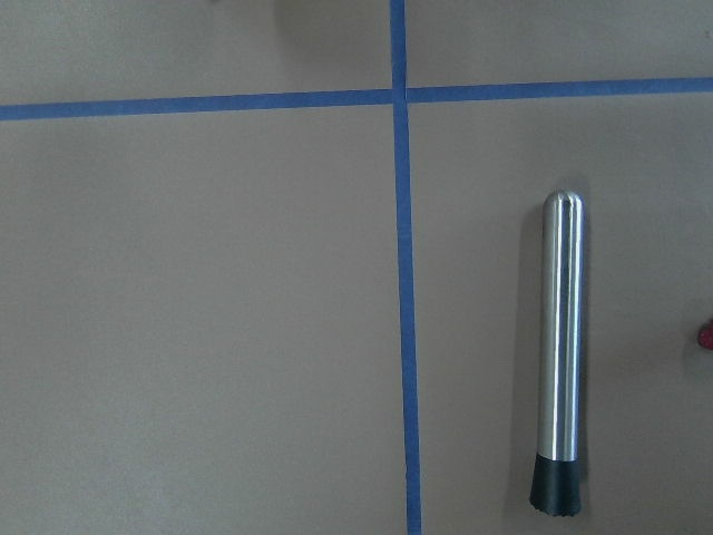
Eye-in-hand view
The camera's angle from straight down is 3°.
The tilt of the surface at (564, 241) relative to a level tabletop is 5°.
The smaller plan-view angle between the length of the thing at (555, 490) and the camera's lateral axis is 88°.
